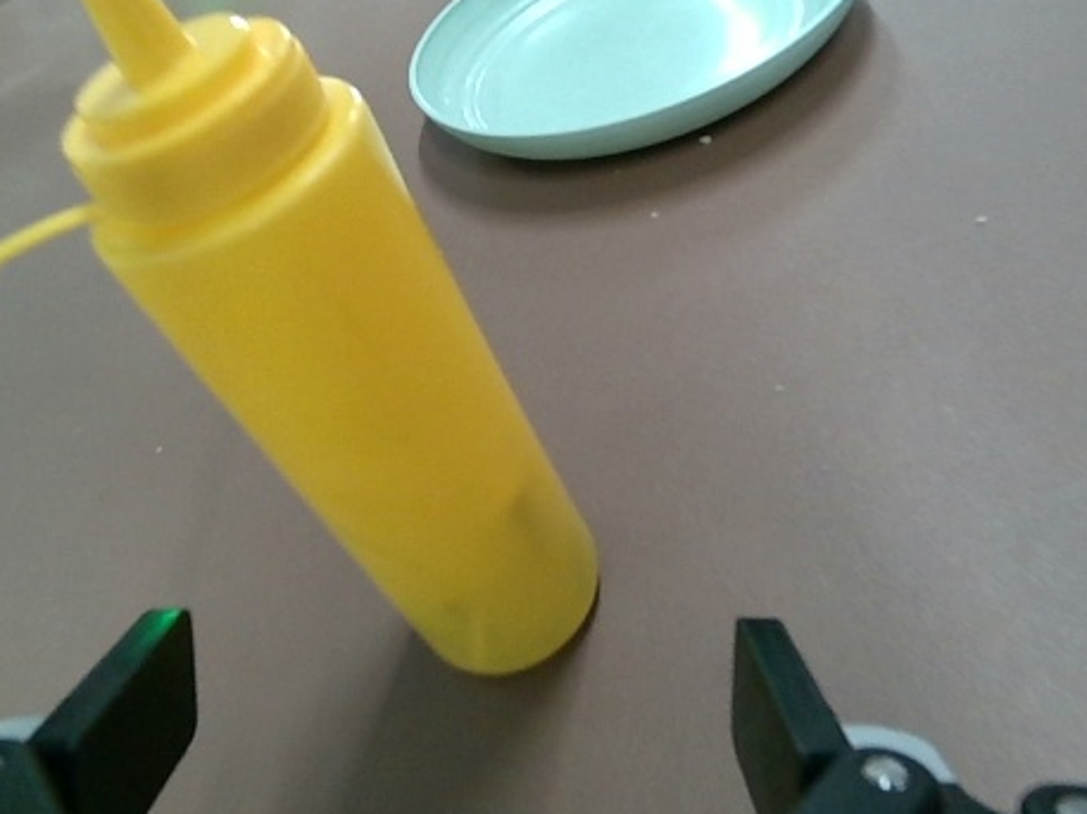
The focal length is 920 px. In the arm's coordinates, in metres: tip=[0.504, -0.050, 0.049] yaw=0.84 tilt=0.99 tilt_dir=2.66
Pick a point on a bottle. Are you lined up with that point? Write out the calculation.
Bottle: at (260, 227)
Spot straight below the gripper: (568, 745)
Offset right in the picture ≈ 0.002 m
Offset up in the picture ≈ 0.020 m
Picture right, in the arm's axes = (cos(yaw), sin(yaw)) = (cos(0.84), sin(0.84)) = (0.667, 0.745)
Picture up, in the arm's axes = (-sin(yaw), cos(yaw)) = (-0.745, 0.667)
Move = offset right × picture right + offset up × picture up = 0.002 × (0.667, 0.745) + 0.020 × (-0.745, 0.667) = (-0.014, 0.015) m
Goal = tip + move = (0.504, -0.050) + (-0.014, 0.015) = (0.490, -0.035) m
Length of the move = √((-0.014)² + 0.015²) = 0.021 m
Lined up (within 0.02 m)? 0.021 ≥ 0.02, so no
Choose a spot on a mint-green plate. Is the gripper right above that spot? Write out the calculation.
Mint-green plate: at (648, 22)
Spot straight below the gripper: (568, 745)
Offset right in the picture ≈ 0.051 m
Offset up in the picture ≈ 0.302 m
Picture right, in the arm's axes = (cos(yaw), sin(yaw)) = (cos(0.84), sin(0.84)) = (0.667, 0.745)
Picture up, in the arm's axes = (-sin(yaw), cos(yaw)) = (-0.745, 0.667)
Move = offset right × picture right + offset up × picture up = 0.051 × (0.667, 0.745) + 0.302 × (-0.745, 0.667) = (-0.191, 0.239) m
Goal = tip + move = (0.504, -0.050) + (-0.191, 0.239) = (0.313, 0.189) m
Length of the move = √((-0.191)² + 0.239²) = 0.306 m
Lined up (within 0.02 m)? 0.306 ≥ 0.02, so no
